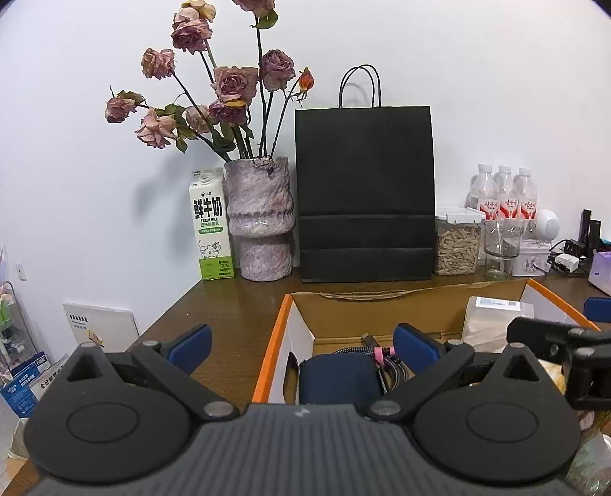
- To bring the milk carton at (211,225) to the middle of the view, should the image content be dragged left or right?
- Right
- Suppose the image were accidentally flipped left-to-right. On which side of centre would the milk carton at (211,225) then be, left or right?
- Right
